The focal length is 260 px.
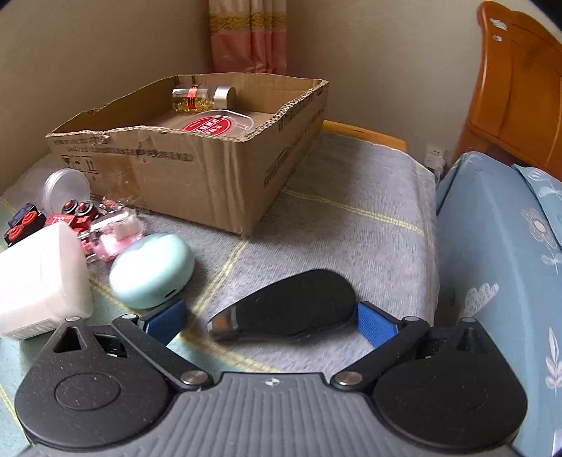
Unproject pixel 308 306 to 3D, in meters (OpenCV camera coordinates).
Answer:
(0.019, 0.034, 0.132)

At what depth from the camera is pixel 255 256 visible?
7.03 inches

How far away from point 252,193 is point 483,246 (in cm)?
55.5

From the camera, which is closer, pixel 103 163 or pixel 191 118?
pixel 103 163

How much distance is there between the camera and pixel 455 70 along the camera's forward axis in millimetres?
623

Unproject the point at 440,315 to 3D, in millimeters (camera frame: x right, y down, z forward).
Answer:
(422, 185, 538)

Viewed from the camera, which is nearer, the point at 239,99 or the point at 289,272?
the point at 289,272

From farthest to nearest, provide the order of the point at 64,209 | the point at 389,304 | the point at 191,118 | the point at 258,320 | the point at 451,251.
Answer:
the point at 451,251 → the point at 191,118 → the point at 64,209 → the point at 389,304 → the point at 258,320

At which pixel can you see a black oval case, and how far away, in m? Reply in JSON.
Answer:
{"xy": [288, 306], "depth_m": 0.132}

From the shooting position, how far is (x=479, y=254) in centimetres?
44.7

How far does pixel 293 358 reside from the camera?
12.9cm

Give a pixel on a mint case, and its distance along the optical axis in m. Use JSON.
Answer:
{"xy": [151, 269], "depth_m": 0.143}

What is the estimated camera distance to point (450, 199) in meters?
0.711

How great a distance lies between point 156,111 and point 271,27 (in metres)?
0.557

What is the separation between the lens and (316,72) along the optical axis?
867 mm

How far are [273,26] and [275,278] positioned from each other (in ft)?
2.697

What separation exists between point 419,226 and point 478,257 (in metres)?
0.413

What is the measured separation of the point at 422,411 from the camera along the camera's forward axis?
3.7 centimetres

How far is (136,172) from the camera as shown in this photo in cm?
17.5
